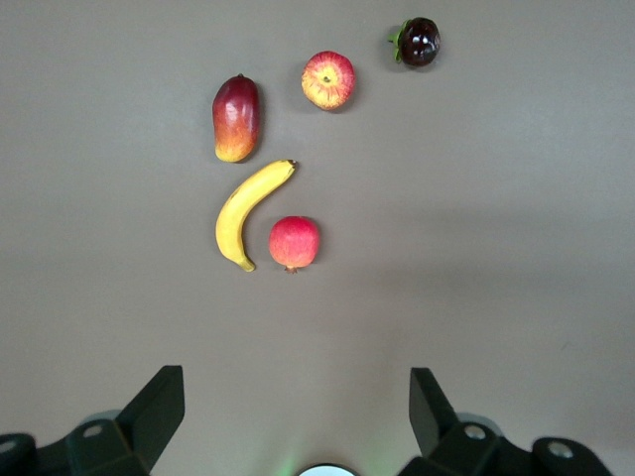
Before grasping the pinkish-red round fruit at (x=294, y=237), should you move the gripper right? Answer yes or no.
No.
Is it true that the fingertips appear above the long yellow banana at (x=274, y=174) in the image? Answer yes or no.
No.
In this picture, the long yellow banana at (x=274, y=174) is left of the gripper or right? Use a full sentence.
The lateral correction needed for the long yellow banana at (x=274, y=174) is to the left.
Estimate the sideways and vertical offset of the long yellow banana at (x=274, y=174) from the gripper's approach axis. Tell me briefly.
You'd move 5.9 centimetres to the left and 12.7 centimetres up.
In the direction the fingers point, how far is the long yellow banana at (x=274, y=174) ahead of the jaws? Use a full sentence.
The approach depth from the fingertips to the long yellow banana at (x=274, y=174) is about 42.1 centimetres.
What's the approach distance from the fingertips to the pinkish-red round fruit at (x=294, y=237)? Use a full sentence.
Ignoring sideways offset, the pinkish-red round fruit at (x=294, y=237) is ahead of the fingertips along the approach axis by 39.8 centimetres.
